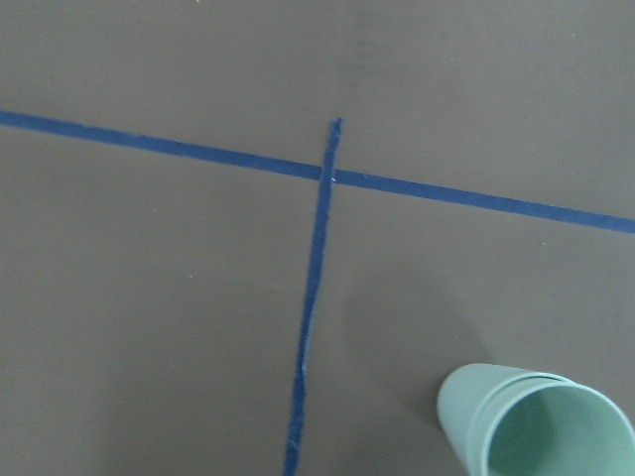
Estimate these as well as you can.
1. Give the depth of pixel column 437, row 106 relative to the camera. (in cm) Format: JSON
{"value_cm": 34}
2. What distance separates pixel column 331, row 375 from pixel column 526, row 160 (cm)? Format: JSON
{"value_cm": 21}
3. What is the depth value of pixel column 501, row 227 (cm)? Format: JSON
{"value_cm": 33}
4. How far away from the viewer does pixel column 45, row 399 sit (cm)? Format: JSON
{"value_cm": 32}
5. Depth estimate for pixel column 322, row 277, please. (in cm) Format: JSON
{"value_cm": 33}
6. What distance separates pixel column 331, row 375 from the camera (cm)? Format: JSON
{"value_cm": 32}
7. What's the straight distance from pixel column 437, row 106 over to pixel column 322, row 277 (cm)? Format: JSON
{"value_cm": 15}
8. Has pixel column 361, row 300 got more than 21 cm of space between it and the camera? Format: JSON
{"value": true}
